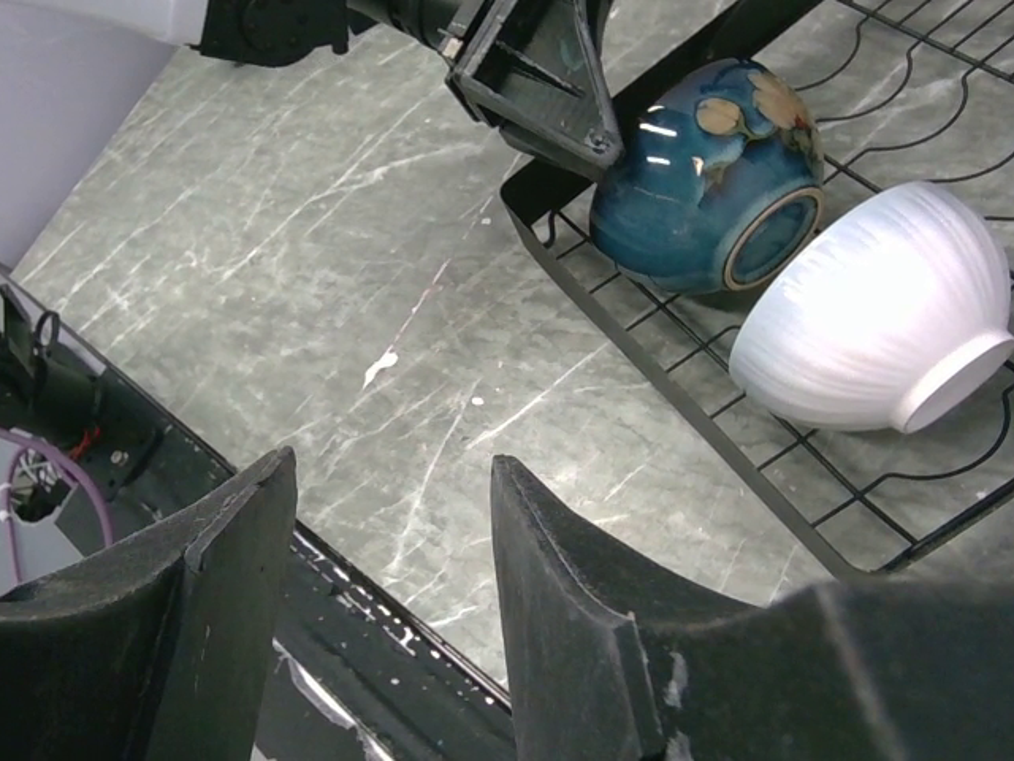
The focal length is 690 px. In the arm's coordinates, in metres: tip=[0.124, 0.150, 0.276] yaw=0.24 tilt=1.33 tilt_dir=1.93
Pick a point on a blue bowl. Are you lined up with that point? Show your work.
Blue bowl: at (709, 197)
Spot straight below the gripper: (628, 603)
Offset right in the picture ~ 0.078 m
Offset up in the picture ~ 0.162 m
Picture right, in the arm's axes = (cos(yaw), sin(yaw)) = (cos(0.24), sin(0.24)) = (0.971, 0.238)
Picture up, in the arm's axes = (-sin(yaw), cos(yaw)) = (-0.238, 0.971)
Move = offset right * picture right + offset up * picture up = 0.078 * (0.971, 0.238) + 0.162 * (-0.238, 0.971) = (0.037, 0.176) m
Target = tip + move = (0.124, 0.150) + (0.037, 0.176) = (0.161, 0.326) m
Distance to move = sqrt(0.037**2 + 0.176**2) = 0.180 m
Lined up (within 0.02 m)? 0.180 >= 0.02, so no
